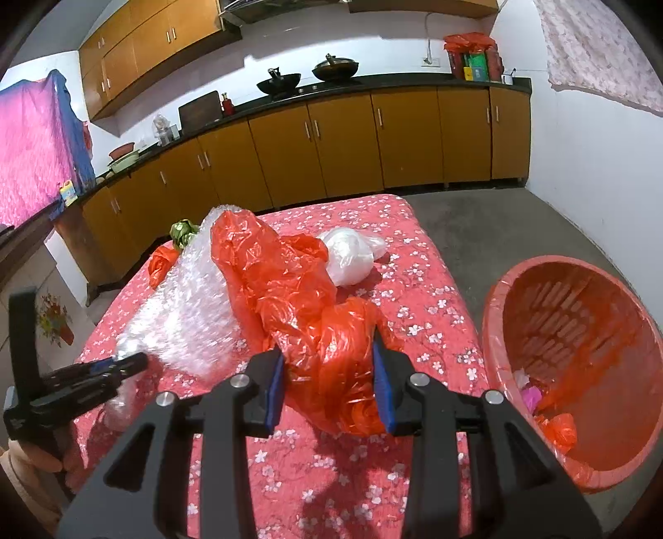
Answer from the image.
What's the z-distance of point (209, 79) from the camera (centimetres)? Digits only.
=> 154.5
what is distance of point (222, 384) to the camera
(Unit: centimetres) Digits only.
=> 7.2
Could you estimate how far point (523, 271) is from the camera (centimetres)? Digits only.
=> 22.2
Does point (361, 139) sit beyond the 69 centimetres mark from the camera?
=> yes
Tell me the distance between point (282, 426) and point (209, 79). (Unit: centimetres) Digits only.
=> 245.6
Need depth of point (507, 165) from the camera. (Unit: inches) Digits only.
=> 54.2
